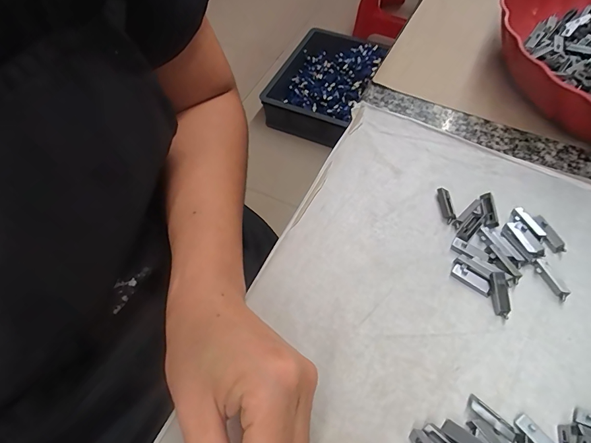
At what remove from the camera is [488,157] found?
0.28m

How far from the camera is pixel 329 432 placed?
192mm

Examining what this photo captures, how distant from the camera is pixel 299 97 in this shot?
1311 millimetres

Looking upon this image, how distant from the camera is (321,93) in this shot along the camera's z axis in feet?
4.15

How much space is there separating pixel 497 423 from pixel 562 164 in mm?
188

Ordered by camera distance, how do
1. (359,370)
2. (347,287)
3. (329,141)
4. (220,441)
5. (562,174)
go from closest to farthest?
(220,441), (359,370), (347,287), (562,174), (329,141)

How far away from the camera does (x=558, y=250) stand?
0.779 feet

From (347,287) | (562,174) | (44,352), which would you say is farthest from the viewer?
(562,174)

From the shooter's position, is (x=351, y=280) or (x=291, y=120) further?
(x=291, y=120)

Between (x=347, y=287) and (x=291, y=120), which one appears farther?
(x=291, y=120)

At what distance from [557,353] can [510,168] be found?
12.8cm

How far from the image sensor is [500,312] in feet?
0.72

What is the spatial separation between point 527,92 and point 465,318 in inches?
7.13

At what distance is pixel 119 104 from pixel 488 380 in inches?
9.40

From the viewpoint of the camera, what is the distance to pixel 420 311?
22.4cm

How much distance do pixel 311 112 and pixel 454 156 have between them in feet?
3.25

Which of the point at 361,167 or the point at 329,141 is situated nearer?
the point at 361,167

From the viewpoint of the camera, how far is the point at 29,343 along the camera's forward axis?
0.562ft

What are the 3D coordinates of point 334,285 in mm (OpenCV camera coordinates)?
(24, 40, 234)

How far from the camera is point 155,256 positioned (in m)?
0.26

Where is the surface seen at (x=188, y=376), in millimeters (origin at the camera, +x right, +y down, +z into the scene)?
(-46, 67, 162)

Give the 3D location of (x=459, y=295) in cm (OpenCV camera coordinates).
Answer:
(10.0, 4.5, 22.9)

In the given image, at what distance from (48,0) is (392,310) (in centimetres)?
22.3
